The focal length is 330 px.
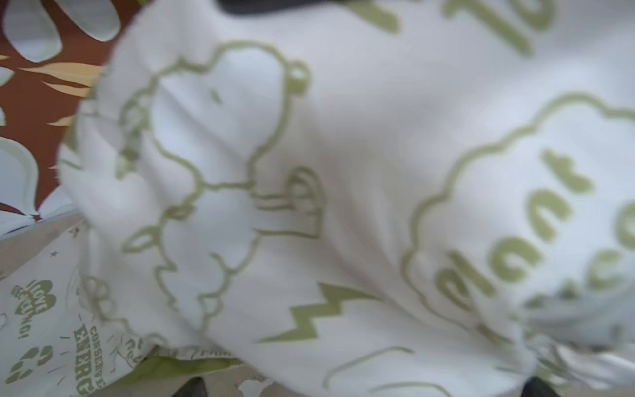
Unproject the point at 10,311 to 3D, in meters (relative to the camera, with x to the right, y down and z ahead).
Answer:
(-0.274, 0.097, 0.338)

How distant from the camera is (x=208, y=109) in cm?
6.6

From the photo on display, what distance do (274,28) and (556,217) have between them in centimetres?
5.1

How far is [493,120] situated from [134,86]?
0.069 meters

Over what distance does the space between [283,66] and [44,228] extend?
50.5 centimetres

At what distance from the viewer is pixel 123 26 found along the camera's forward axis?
0.429m

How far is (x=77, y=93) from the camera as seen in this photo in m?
0.440

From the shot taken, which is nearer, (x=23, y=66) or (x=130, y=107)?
(x=130, y=107)

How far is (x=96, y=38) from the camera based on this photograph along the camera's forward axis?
0.423 meters

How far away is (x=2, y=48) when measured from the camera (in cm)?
39.0

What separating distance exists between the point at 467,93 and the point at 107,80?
76 mm

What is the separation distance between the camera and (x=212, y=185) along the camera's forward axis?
0.234 ft

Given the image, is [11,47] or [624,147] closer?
[624,147]

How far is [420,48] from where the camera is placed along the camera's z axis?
0.158 ft

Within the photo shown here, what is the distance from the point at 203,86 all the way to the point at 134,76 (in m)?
0.019

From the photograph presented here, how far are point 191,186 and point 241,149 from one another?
0.046 feet

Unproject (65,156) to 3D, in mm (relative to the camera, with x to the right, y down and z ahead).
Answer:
(-60, -9, 90)

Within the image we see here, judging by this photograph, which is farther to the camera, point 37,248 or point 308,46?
point 37,248

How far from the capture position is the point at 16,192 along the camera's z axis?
1.507 ft

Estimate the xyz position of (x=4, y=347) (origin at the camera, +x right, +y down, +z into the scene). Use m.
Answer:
(-0.257, 0.118, 0.309)

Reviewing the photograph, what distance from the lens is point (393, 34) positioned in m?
0.049

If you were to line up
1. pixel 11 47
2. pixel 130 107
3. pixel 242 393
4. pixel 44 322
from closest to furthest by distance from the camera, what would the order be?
pixel 130 107 → pixel 242 393 → pixel 44 322 → pixel 11 47

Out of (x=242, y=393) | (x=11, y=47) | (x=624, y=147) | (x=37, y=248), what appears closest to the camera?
(x=624, y=147)
